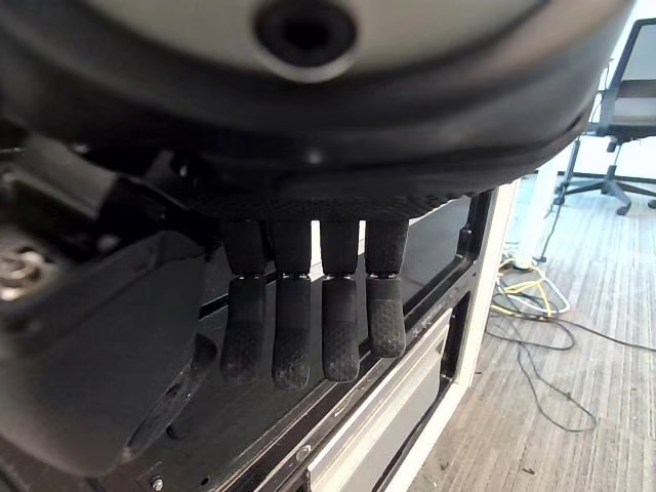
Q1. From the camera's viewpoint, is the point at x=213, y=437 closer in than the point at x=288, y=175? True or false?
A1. False.

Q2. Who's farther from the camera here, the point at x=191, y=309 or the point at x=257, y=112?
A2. The point at x=191, y=309.

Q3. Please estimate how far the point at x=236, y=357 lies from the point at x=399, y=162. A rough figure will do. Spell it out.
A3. Ninety-one millimetres.

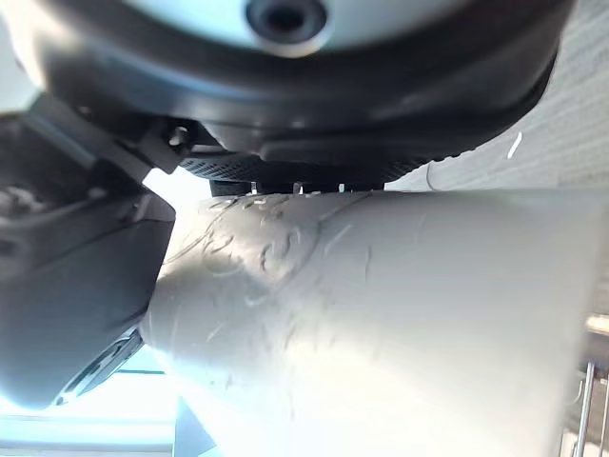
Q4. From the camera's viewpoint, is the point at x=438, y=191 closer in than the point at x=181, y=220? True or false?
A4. True.

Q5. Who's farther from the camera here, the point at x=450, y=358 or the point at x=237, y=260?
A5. The point at x=237, y=260.

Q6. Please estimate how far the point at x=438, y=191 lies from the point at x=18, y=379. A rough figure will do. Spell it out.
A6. Ninety-six millimetres.

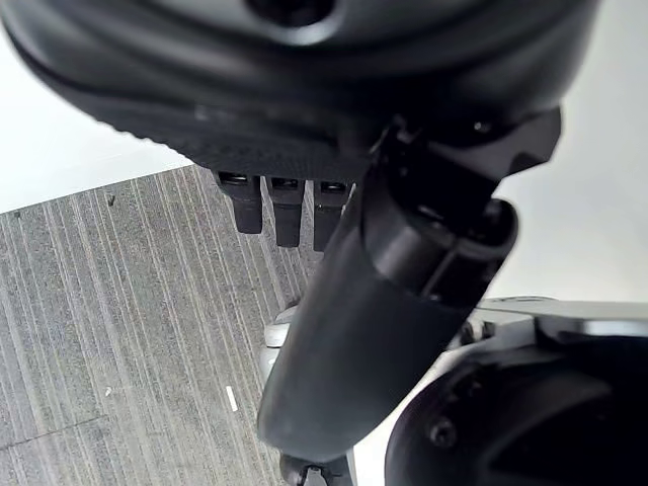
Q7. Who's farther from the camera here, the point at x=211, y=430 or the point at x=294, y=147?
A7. The point at x=211, y=430.

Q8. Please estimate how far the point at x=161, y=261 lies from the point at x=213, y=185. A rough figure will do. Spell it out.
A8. One hundred seventy-six millimetres.

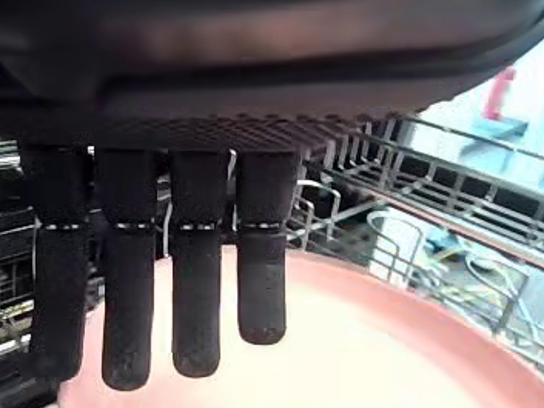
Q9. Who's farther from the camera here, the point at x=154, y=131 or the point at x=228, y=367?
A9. The point at x=228, y=367.

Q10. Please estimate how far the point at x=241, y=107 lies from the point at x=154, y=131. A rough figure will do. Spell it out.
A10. Twenty millimetres.

